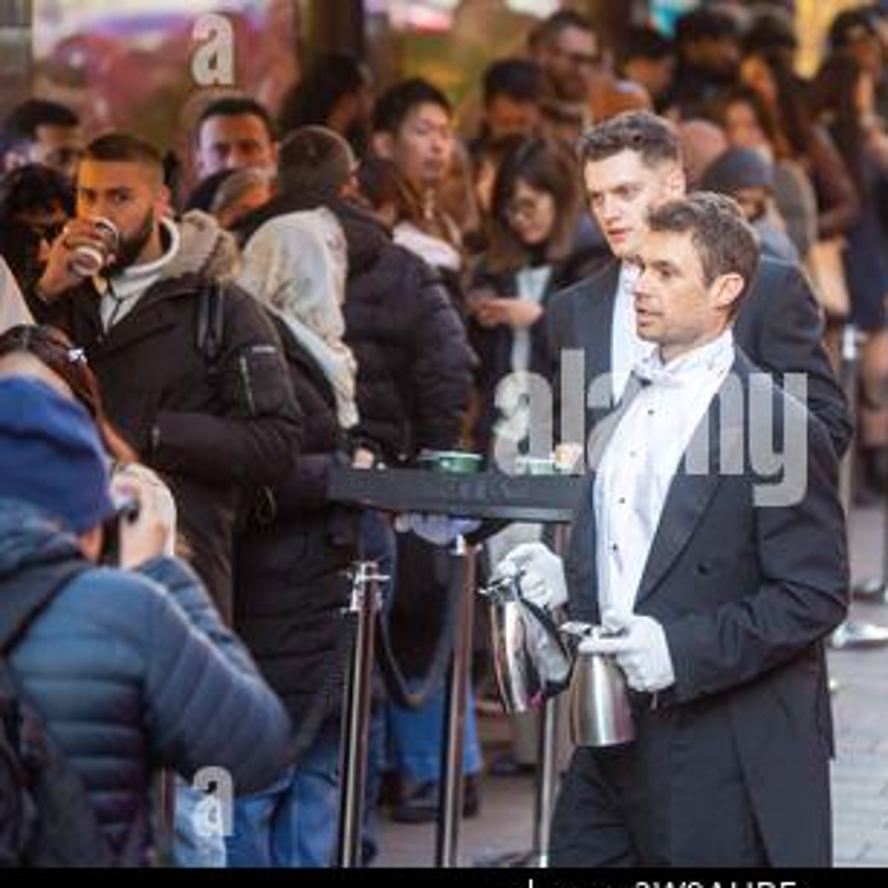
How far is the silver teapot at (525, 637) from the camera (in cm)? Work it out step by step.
Endpoints: (503, 577), (525, 713)
Real size ~ 26.8 cm
Size in the image = sqrt((525 - 503)**2 + (713 - 577)**2) = 138 px
Focal length ~ 5540 px
Distance = focal length * real size / size in the image = 5540 * 26.8 / 138 = 1075.9 cm
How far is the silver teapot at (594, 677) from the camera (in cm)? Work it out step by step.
Endpoints: (595, 625), (603, 748)
Real size ~ 22.9 cm
Size in the image = sqrt((603 - 595)**2 + (748 - 625)**2) = 123 px
Distance = focal length * real size / size in the image = 5540 * 22.9 / 123 = 1031.4 cm
